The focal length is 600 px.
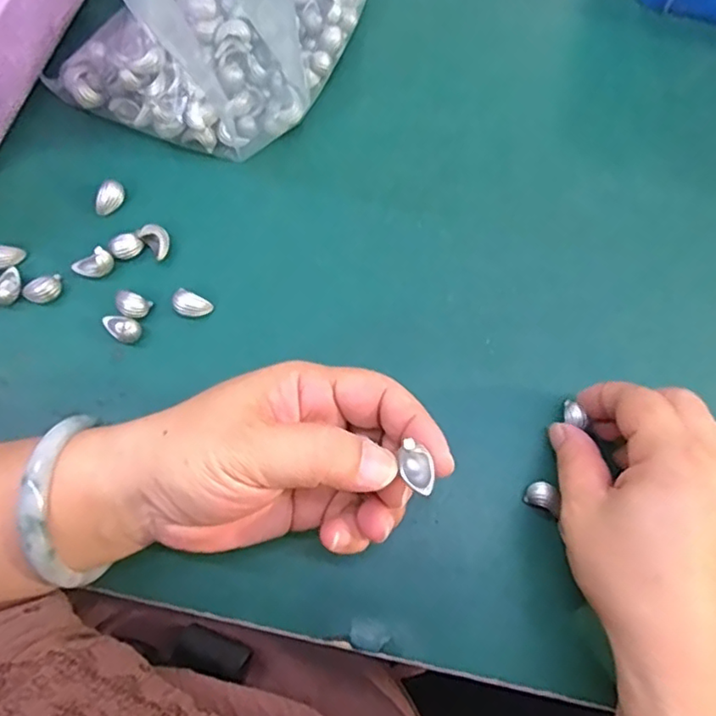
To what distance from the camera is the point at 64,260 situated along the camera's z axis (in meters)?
0.318

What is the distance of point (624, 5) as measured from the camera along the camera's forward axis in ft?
1.258

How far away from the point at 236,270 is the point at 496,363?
148mm

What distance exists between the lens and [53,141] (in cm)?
33.8

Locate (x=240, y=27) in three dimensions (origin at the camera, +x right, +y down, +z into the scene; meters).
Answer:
(-0.064, -0.180, 0.325)

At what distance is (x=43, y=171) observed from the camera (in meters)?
0.332

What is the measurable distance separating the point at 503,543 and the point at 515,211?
180 millimetres

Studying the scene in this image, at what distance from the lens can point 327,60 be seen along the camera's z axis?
0.344 metres

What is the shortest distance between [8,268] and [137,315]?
7.2 cm

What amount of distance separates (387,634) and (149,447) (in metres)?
0.142

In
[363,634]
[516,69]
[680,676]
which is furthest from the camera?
[516,69]

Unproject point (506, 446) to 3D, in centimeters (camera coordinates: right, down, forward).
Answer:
(7.5, 4.5, 30.0)

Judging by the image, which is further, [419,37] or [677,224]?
[419,37]

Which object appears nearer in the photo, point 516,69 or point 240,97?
point 240,97

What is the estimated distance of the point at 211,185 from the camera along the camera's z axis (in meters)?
0.339

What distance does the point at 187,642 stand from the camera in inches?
10.95

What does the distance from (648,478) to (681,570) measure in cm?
3.4

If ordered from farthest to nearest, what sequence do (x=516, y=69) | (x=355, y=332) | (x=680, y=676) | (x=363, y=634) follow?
1. (x=516, y=69)
2. (x=355, y=332)
3. (x=363, y=634)
4. (x=680, y=676)

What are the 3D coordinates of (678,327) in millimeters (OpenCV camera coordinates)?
(172, -17, 321)

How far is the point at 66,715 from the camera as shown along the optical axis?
6.98 inches

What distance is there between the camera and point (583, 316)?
32.0cm

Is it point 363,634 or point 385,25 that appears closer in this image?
point 363,634

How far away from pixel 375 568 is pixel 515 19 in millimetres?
347
